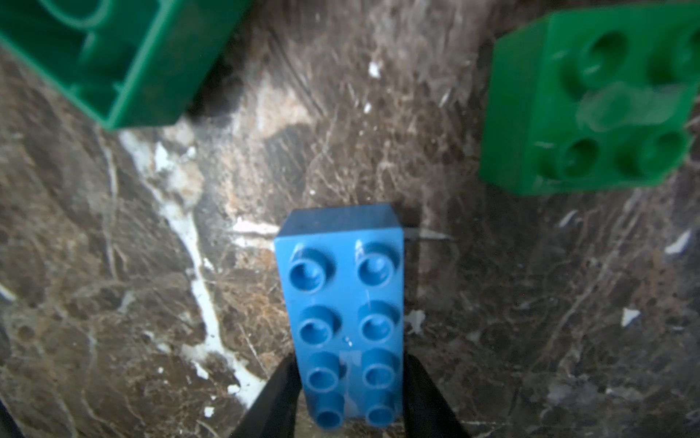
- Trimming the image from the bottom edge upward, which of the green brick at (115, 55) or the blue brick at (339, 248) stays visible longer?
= the green brick
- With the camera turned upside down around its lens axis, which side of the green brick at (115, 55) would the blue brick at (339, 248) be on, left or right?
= left
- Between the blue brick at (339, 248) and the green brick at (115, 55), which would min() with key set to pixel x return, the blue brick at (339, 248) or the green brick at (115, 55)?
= the green brick
